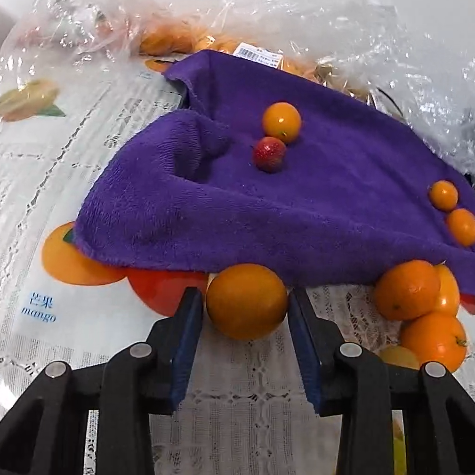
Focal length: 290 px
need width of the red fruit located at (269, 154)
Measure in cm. 2.1cm or so.
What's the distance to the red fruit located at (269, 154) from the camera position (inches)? Somewhere near 7.5in.
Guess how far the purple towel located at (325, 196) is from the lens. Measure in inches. About 8.0in.
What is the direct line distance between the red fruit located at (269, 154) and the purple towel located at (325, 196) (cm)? It comes to 5.1cm.
